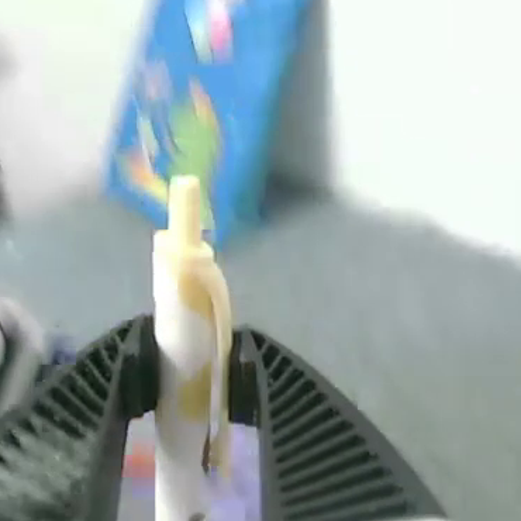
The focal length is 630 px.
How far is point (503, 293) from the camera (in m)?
0.50
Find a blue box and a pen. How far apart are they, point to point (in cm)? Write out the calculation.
Blue box: at (216, 103), depth ≈ 59.7 cm
Pen: at (185, 355), depth ≈ 12.7 cm
Difference in the image plane ≈ 14.5 cm
Depth difference = 59.7 − 12.7 = 47.0 cm
Straight-line distance = √(difference in the image plane² + depth difference²) = √(14.5² + 47.0²) = 49.2 cm
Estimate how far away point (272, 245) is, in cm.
58.9
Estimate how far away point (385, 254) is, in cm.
55.5
